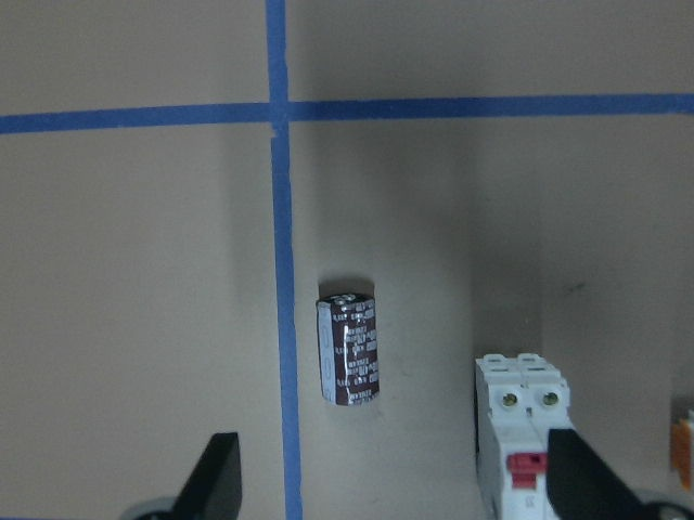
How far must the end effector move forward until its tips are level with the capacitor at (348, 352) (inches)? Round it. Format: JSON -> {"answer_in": 3}
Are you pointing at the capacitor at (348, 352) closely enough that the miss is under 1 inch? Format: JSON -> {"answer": true}
